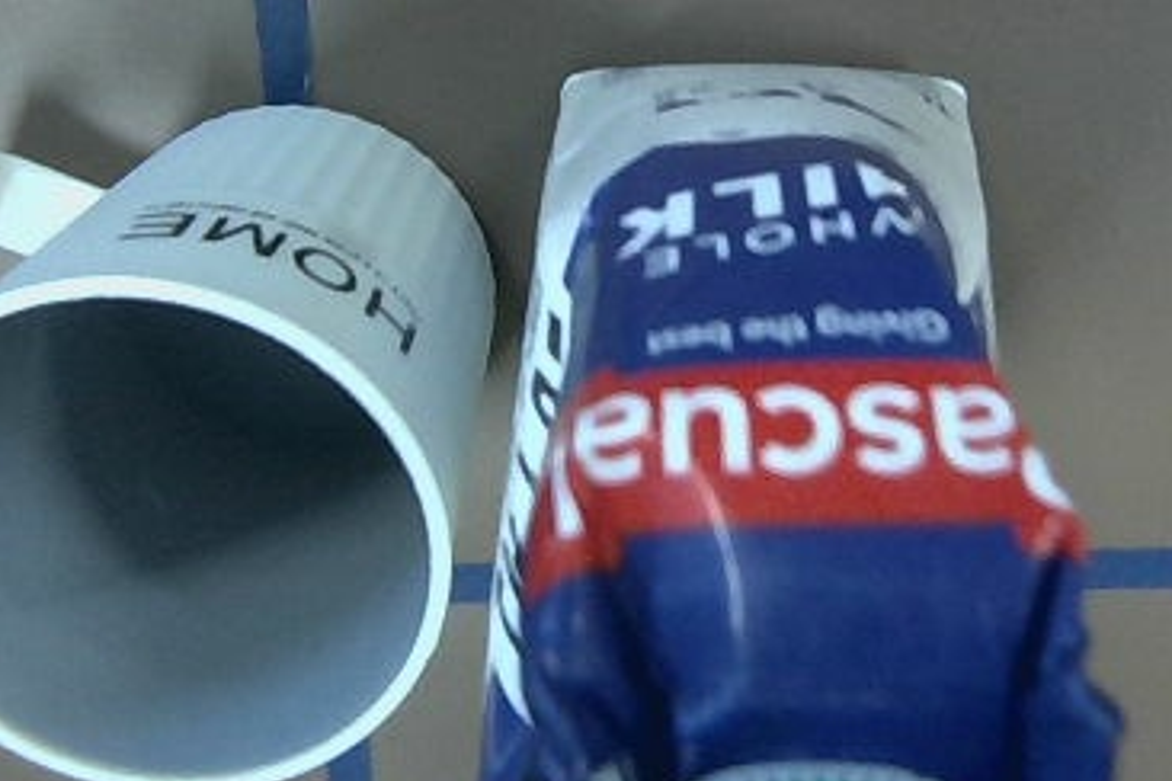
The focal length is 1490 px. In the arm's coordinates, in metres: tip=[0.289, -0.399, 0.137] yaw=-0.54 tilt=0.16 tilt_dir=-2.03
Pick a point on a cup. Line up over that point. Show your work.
Cup: pixel (155, 488)
Where the gripper would land: (718, 298)
Offset right in the picture ≈ -0.106 m
Offset up in the picture ≈ -0.023 m
Picture right, in the arm's axes = (cos(yaw), sin(yaw)) = (cos(-0.54), sin(-0.54)) = (0.858, -0.514)
Picture up, in the arm's axes = (-sin(yaw), cos(yaw)) = (0.514, 0.858)
Move = offset right * picture right + offset up * picture up = -0.106 * (0.858, -0.514) + (-0.023) * (0.514, 0.858) = (-0.103, 0.035) m
New position = tip + move = (0.289, -0.399) + (-0.103, 0.035) = (0.186, -0.364) m
Distance to move = sqrt((-0.103)^2 + 0.035^2) = 0.109 m
Lined up before the move (within 0.02 m)? 0.109 >= 0.02, so no
